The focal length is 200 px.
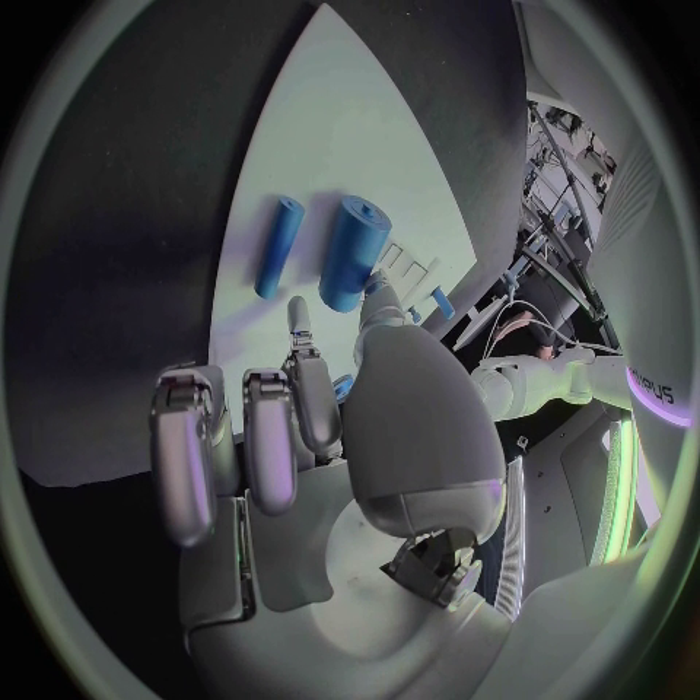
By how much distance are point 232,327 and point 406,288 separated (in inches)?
6.54

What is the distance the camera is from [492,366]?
1.164 ft

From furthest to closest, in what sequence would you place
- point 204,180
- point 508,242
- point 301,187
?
point 508,242, point 301,187, point 204,180

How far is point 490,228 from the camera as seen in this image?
10.03 inches

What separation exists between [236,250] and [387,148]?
102mm

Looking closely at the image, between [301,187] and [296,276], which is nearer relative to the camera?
[301,187]

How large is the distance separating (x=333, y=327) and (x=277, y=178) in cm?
14.6

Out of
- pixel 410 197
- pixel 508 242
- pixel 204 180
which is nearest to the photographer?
pixel 204 180

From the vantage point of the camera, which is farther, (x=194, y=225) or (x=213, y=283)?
(x=213, y=283)

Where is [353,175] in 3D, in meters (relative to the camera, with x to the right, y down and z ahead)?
(0.005, -0.082, 0.099)

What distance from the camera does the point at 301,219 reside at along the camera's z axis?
8.9 centimetres

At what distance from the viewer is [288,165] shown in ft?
0.25

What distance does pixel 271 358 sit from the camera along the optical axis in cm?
19.1

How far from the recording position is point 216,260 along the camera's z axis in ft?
0.31

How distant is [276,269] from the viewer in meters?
0.10

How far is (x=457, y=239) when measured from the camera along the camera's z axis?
0.22 meters

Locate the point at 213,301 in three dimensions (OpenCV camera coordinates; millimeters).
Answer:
(-85, -25, 109)

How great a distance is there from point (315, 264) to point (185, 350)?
11.4cm

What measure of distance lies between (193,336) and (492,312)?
1.87 metres

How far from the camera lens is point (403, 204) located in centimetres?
13.5

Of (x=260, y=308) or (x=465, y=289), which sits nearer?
(x=260, y=308)

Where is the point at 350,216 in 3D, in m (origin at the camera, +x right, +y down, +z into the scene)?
(0.003, -0.057, 0.097)
